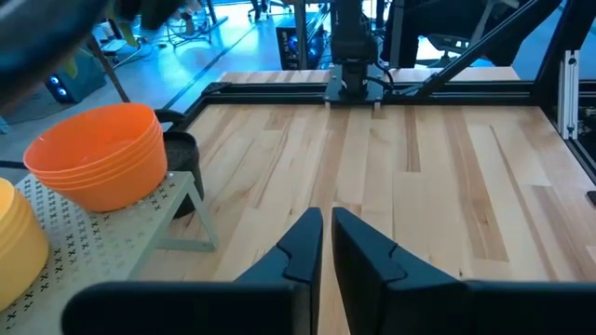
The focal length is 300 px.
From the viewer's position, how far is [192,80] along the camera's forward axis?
10.511 ft

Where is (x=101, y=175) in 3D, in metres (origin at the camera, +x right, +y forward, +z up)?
(-0.177, 0.266, -0.004)

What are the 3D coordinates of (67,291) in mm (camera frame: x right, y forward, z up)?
(-188, 241, -98)

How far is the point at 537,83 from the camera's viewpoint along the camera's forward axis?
58.6 centimetres

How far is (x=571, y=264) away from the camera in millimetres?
350

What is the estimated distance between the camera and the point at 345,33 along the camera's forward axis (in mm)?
574

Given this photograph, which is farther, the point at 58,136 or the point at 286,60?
the point at 286,60

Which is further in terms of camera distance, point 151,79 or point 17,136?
point 151,79

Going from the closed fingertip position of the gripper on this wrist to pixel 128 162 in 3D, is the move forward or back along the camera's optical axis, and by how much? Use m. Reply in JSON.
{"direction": "forward", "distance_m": 0.167}

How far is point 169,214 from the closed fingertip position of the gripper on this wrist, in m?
0.240

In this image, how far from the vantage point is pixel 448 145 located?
1.784ft

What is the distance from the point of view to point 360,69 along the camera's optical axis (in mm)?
641

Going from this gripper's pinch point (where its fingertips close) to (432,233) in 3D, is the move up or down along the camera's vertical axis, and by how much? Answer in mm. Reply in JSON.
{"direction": "down", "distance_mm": 65}

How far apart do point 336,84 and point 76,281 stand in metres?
0.621

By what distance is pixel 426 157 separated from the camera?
1.724 feet

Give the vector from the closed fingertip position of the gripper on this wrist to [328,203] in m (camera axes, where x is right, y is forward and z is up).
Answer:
(0.034, 0.361, -0.032)

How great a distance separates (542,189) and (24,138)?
3536 mm

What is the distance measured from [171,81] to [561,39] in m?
3.395

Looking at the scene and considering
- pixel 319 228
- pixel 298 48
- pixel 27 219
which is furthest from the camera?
pixel 298 48

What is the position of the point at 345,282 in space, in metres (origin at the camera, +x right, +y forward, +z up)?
(0.013, 0.085, -0.032)

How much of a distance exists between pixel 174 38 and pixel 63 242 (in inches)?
194.12

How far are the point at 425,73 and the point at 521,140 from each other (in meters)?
0.301

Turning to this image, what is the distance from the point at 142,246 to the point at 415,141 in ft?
1.566

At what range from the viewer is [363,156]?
1.788ft

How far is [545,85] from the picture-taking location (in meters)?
0.578

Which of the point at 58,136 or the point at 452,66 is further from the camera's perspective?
the point at 452,66

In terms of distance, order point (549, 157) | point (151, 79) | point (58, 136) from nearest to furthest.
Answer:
point (58, 136) < point (549, 157) < point (151, 79)
